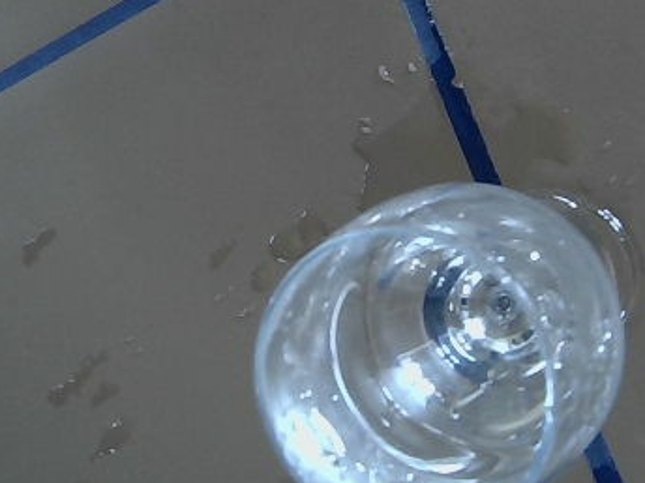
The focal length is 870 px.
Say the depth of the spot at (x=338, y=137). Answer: 385mm.
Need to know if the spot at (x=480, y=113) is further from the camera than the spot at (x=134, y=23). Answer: No.
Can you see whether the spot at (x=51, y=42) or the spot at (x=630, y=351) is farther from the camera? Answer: The spot at (x=51, y=42).
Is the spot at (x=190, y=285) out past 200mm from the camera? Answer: Yes.
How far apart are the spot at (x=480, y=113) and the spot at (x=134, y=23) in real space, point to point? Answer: 180mm.
